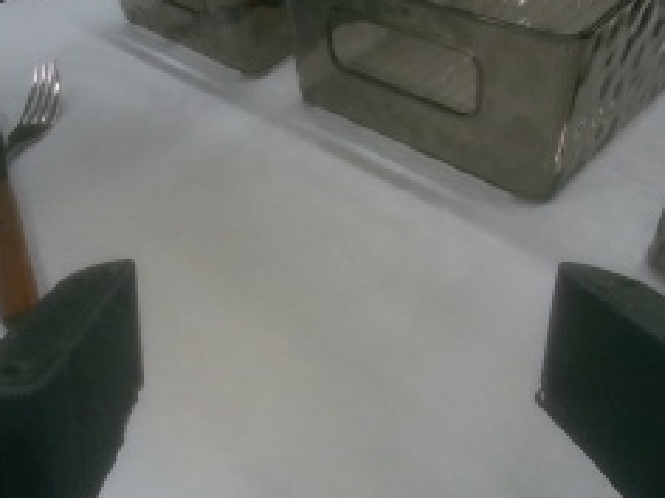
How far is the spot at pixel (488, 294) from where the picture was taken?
23.4 centimeters
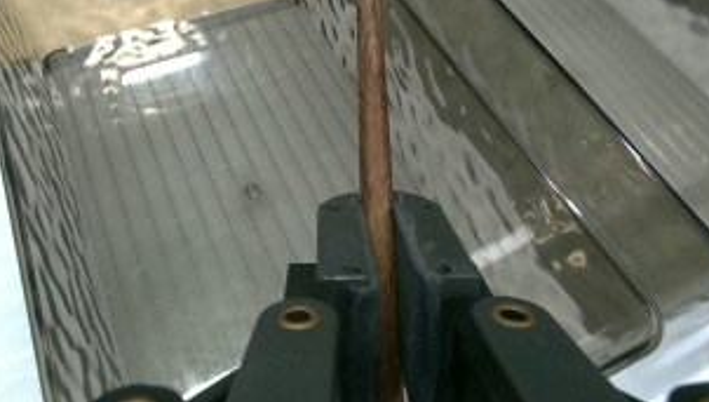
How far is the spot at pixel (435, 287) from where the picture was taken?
7.6 centimeters
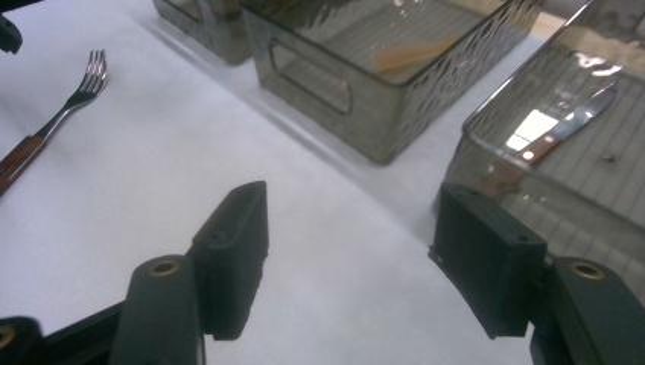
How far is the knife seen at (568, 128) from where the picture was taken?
26.6 centimeters
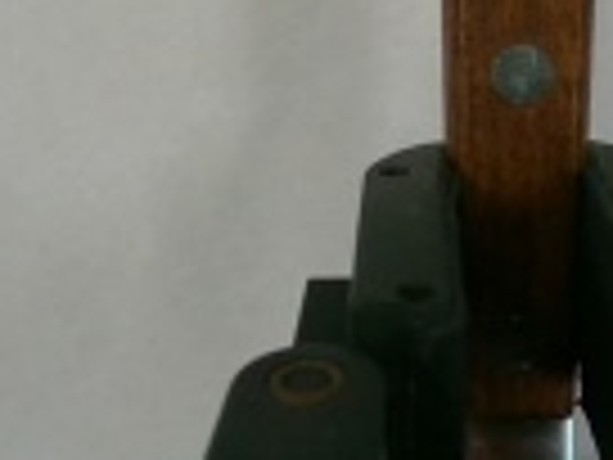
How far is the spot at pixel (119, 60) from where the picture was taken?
13.4 centimeters
